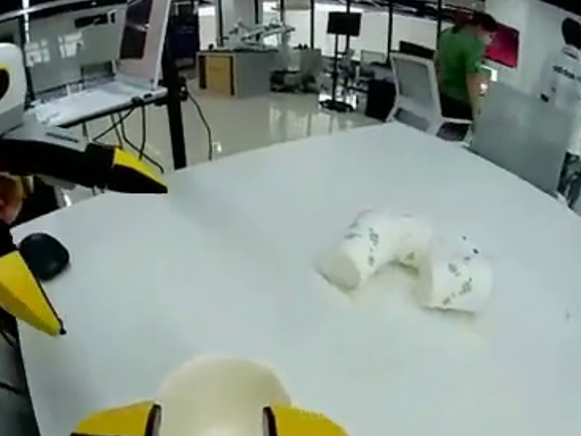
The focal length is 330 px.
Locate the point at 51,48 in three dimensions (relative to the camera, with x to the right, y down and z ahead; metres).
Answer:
(-3.714, -3.019, 3.986)

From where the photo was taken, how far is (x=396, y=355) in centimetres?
30.6

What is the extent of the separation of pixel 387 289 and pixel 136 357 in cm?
29.2

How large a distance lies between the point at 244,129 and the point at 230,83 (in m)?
1.72

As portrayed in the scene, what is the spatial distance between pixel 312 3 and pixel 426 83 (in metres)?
4.27

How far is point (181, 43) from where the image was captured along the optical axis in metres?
5.12

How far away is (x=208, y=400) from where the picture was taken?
158mm

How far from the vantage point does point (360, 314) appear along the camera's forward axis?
13.83 inches

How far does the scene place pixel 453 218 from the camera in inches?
22.51

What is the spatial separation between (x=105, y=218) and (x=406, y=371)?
1.547ft

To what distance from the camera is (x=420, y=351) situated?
31.3 cm

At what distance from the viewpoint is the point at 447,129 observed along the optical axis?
1.98m

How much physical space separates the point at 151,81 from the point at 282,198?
342 mm

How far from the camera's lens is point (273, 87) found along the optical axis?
5.12 meters

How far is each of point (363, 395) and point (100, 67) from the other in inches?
237.25

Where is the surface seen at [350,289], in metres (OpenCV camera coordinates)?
(0.073, 0.082, 0.384)

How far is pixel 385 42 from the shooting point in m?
4.82

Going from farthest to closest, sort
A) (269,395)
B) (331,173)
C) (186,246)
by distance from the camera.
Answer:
(331,173) → (186,246) → (269,395)

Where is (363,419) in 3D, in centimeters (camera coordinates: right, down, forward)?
(7.2, 16.6, 24.4)

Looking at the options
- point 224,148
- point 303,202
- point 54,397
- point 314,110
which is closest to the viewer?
point 54,397

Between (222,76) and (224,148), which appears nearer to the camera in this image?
(224,148)

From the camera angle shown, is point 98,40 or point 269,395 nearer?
point 269,395
